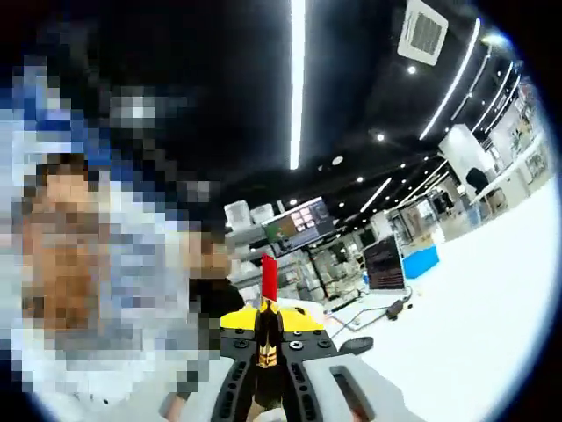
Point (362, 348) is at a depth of 37.2 centimetres.
